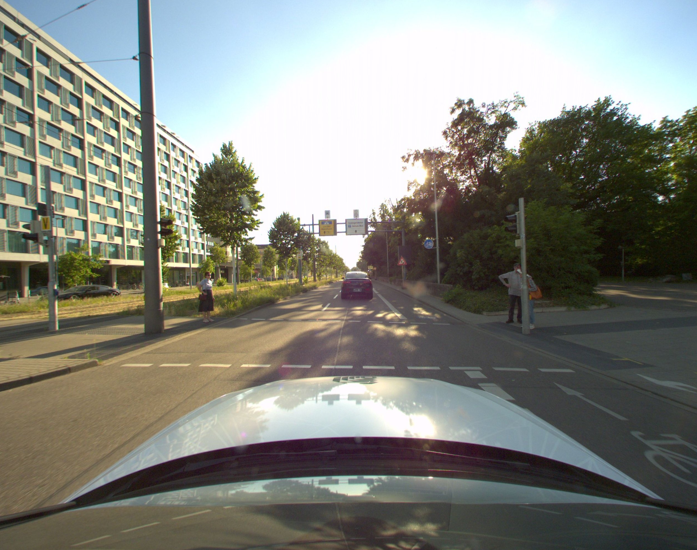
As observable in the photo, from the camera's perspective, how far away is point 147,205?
7.21 m

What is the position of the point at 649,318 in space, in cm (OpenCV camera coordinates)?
(846, 121, 743)

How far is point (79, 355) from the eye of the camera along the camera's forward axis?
533cm

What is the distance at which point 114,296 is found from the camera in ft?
64.4

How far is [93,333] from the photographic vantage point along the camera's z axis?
726 cm

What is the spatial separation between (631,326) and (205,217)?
52.0 feet

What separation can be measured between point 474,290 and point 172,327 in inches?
492

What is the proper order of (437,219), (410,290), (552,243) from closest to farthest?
(552,243) → (437,219) → (410,290)

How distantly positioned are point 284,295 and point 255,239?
191 inches

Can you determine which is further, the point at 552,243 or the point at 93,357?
the point at 552,243

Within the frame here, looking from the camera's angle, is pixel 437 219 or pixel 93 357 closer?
pixel 93 357

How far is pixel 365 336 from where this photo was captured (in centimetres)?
687

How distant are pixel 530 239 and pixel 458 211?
761cm

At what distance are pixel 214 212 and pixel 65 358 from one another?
323 inches

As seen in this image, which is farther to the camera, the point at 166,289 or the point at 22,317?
the point at 166,289

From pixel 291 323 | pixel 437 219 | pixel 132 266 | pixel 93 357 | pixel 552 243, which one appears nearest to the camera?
pixel 93 357

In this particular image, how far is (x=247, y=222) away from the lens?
14.1m

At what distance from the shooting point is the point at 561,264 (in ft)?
34.7

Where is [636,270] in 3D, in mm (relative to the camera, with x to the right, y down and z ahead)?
(40635, -677, 37291)

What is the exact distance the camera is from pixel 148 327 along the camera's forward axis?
26.6ft

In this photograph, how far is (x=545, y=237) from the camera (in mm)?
11170

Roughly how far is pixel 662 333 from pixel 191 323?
496 inches

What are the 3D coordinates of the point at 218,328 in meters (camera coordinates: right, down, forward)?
(-3.87, 1.58, 8.00)
